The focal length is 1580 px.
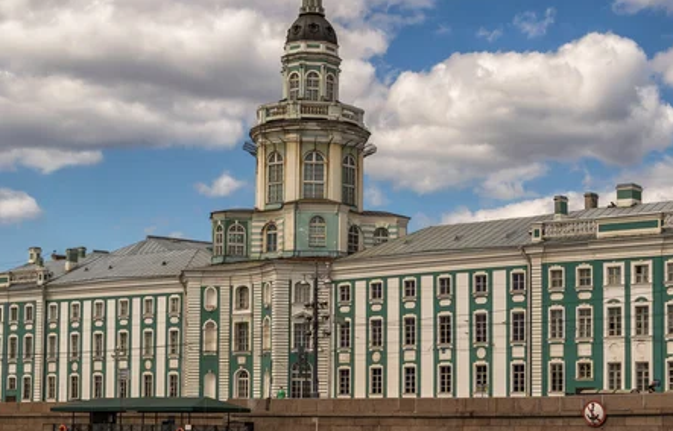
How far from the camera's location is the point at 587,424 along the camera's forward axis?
69469 millimetres

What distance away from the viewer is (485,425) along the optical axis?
73684 millimetres

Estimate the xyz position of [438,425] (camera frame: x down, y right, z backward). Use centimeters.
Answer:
(1010, 489, -7560)

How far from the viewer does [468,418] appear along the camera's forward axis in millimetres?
74448

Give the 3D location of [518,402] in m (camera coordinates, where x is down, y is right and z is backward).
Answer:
(8.63, 8.38, -72.33)

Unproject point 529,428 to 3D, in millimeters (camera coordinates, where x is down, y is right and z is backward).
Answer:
(9738, 8802, -71770)

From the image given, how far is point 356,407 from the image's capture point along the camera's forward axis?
78.9 metres

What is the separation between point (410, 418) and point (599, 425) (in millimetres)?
11024

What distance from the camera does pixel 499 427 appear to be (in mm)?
73110

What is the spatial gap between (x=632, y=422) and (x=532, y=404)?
535 centimetres

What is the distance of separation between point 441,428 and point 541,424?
5970mm

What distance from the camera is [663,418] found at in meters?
67.0

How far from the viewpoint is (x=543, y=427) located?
71.3 meters

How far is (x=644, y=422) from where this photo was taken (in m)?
67.6
